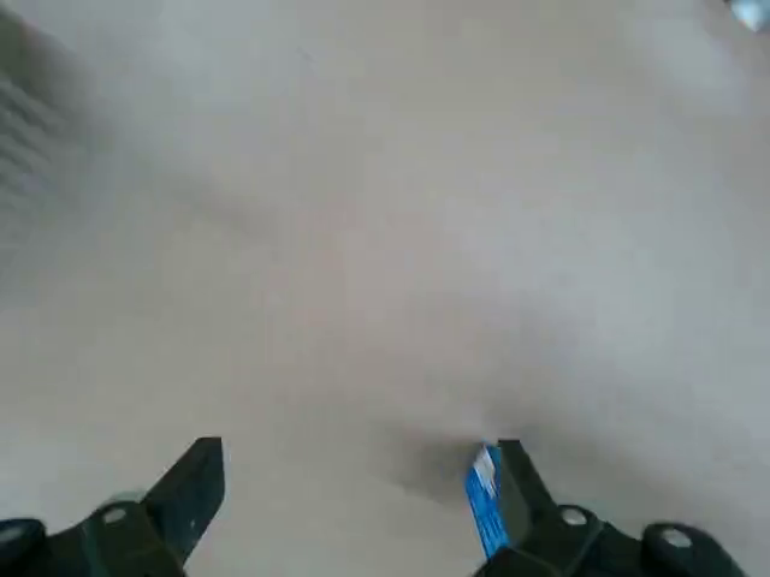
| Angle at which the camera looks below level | 77 degrees |
